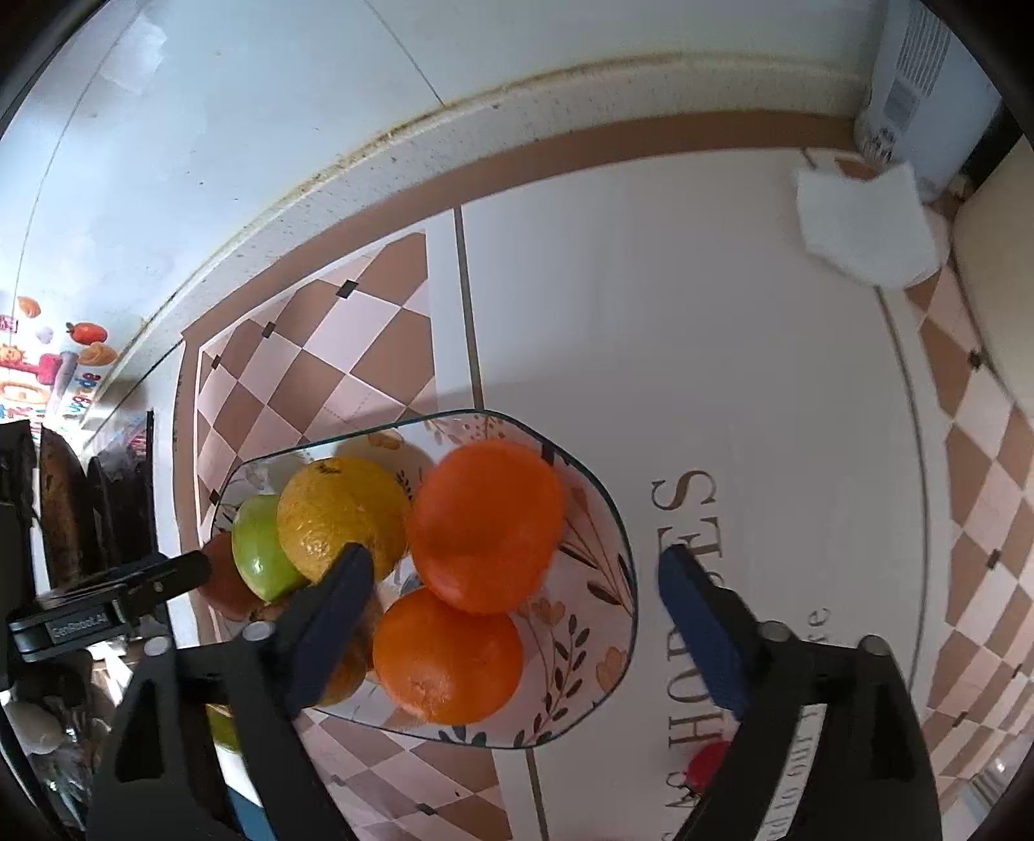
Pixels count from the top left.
Measured from the camera, the green apple near (x=260, y=559) is 16.4 centimetres away.
The real width of the orange near (x=486, y=518) is roughly 5.1 centimetres.
